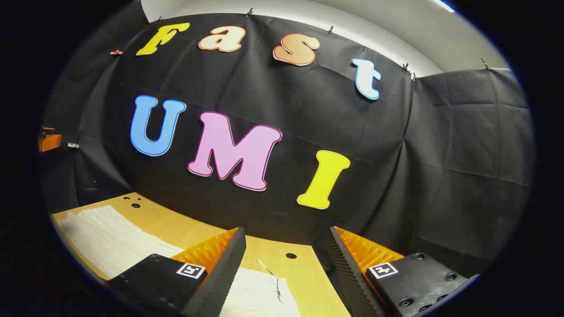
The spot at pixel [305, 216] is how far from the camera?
Roughly 731 mm.

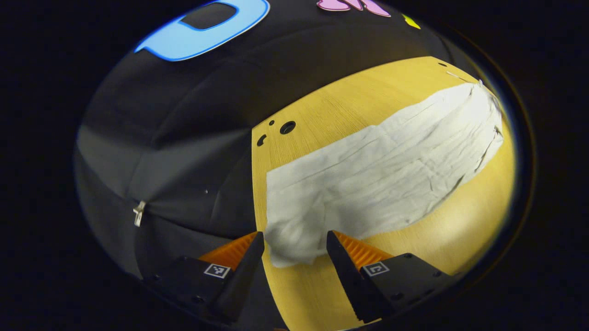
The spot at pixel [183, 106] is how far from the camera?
Roughly 288 mm.

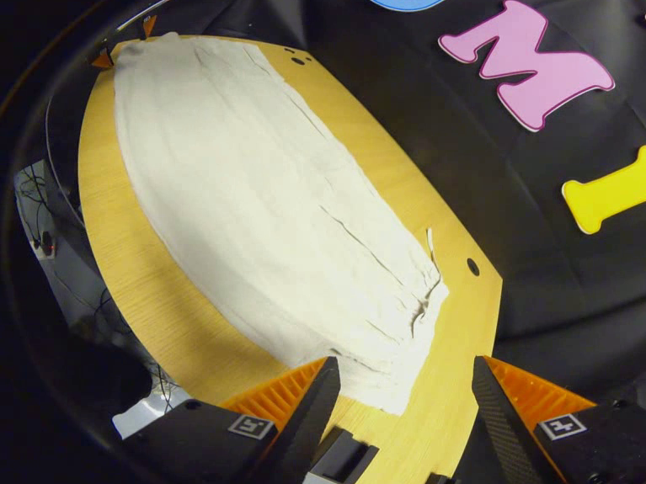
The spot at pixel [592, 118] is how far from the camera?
Roughly 289 mm.

